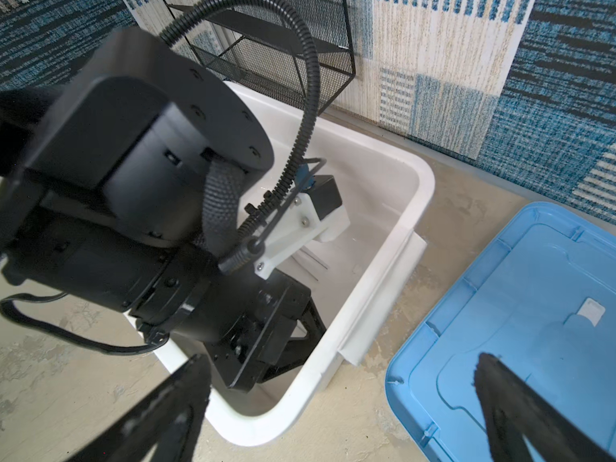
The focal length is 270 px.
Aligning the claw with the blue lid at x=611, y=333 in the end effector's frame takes 30 centimeters to the right and 15 centimeters down.
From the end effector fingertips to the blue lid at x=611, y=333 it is 37 centimeters.
